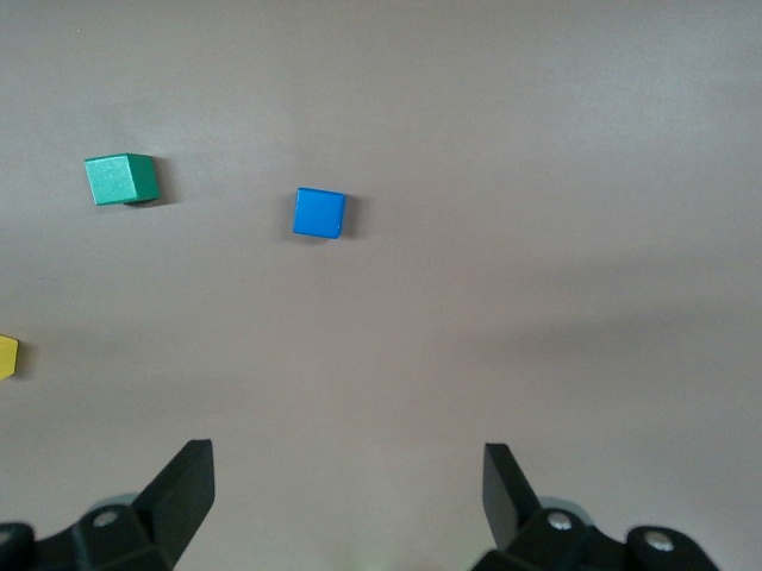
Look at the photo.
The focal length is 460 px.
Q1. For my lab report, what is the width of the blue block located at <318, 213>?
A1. 5.2 cm

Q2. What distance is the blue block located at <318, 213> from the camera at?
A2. 49.8 cm

